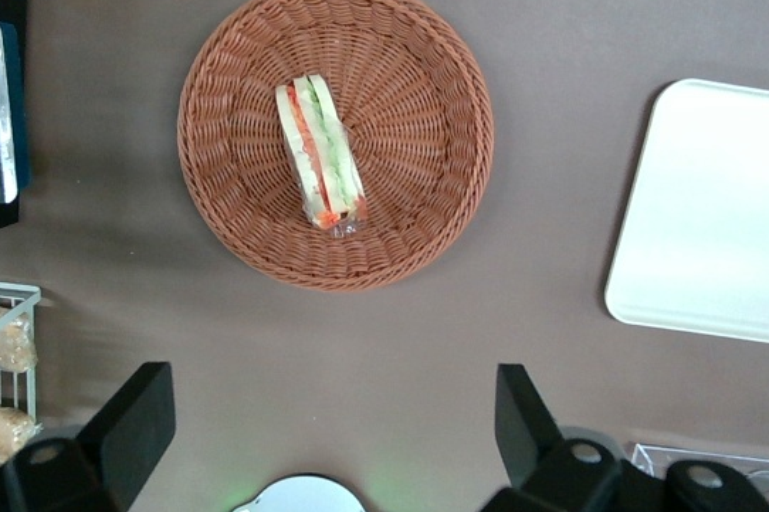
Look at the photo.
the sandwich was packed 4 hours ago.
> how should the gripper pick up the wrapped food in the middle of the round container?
grip it gently across its narrow sides so the soft filling doesn't get squashed.
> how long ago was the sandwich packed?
it was packed 4 hours ago.
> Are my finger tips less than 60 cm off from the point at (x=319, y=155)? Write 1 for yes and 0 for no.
1
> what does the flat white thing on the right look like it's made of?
it looks like smooth, hard plastic.
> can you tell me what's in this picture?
a wrapped sandwich sits in a round woven basket on a grey surface, with a white tray to the right, a rack holding wrapped items at the left and black gripper fingers at the bottom.
